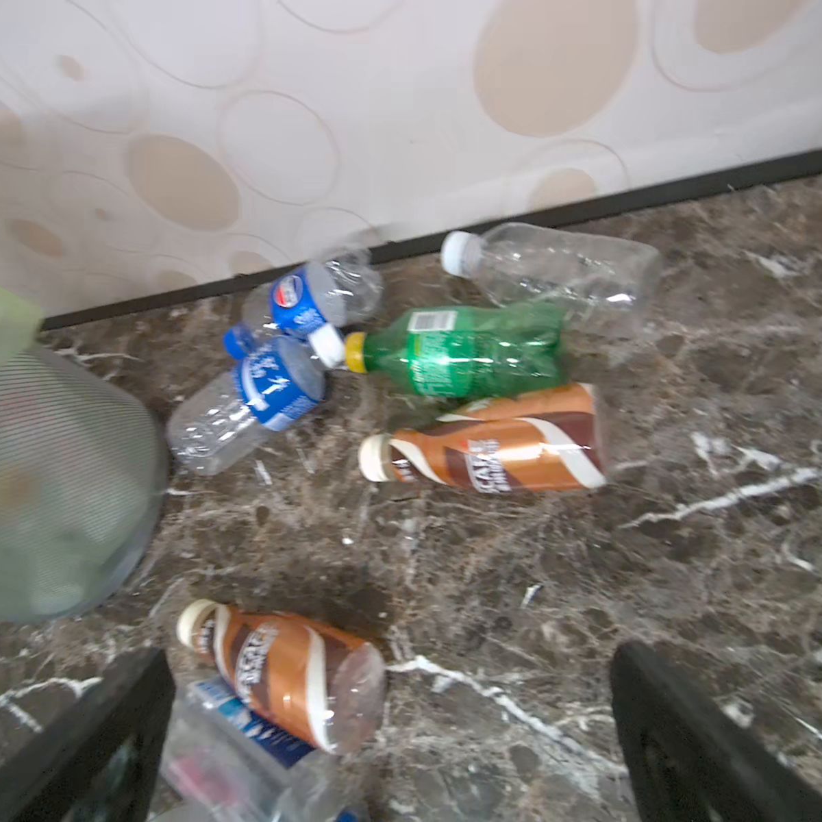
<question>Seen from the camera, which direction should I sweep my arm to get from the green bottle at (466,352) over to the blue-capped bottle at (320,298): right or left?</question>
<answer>left</answer>
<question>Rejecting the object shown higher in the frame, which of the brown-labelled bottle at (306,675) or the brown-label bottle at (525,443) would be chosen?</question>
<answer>the brown-labelled bottle</answer>
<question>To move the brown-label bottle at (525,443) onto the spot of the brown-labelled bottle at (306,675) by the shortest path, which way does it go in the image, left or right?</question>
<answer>left</answer>
